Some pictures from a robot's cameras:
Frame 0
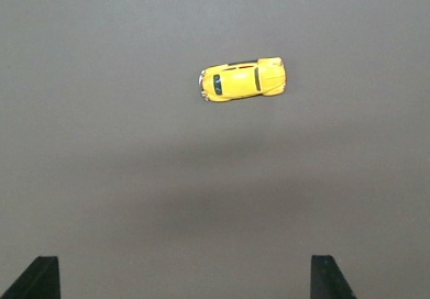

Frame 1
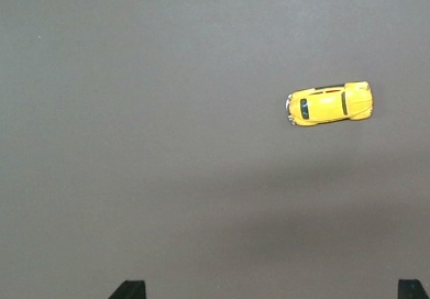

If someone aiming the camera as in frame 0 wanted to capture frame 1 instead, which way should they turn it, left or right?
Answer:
left
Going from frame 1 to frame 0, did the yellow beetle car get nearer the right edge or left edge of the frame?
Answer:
left edge
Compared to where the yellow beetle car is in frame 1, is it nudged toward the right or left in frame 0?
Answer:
left
